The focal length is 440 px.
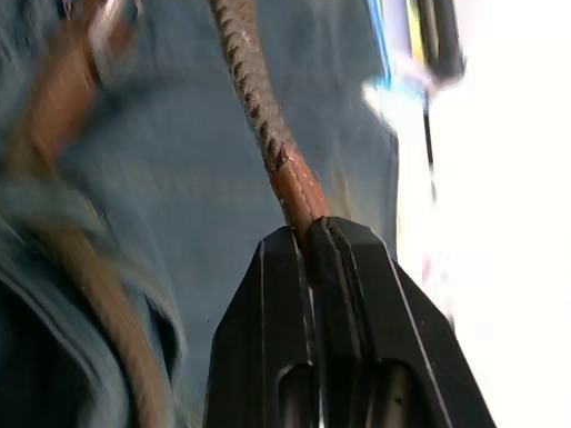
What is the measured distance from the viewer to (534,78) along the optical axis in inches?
24.04

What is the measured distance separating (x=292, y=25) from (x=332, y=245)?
0.283 m

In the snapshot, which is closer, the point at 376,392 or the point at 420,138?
the point at 376,392

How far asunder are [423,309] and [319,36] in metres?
0.331

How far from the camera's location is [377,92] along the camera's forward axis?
484 millimetres

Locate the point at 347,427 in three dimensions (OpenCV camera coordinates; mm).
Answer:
(9, 32, 64)

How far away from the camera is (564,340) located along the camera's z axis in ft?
1.940

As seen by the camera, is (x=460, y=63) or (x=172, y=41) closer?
(x=172, y=41)

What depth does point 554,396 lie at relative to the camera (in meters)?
0.594

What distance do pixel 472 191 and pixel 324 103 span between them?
40.3 centimetres

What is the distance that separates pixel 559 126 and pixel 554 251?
17.1 centimetres

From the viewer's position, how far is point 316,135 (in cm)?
32.4

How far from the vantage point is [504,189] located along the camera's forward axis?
633 millimetres

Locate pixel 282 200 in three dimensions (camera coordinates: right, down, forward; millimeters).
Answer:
(-1, -3, 95)

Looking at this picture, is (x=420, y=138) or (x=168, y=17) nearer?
(x=168, y=17)

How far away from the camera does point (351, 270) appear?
0.235 ft

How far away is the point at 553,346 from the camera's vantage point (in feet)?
1.959
